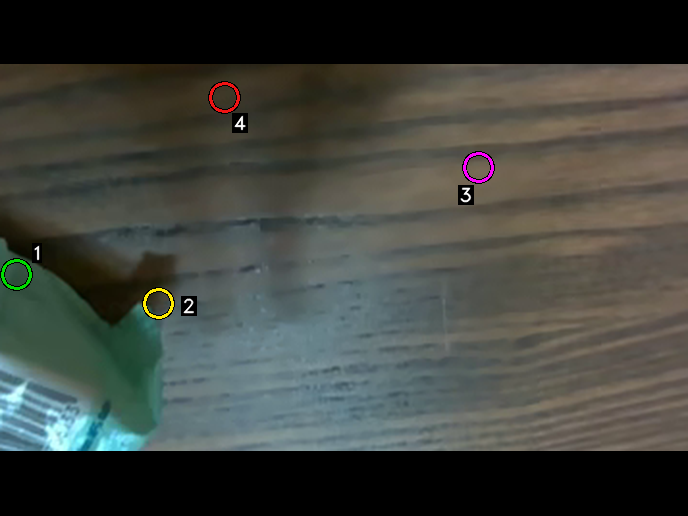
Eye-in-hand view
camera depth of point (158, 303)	4.0 inches
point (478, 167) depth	3.8 inches
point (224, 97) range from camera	3.3 inches
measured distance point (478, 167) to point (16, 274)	2.8 inches
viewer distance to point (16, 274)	3.5 inches
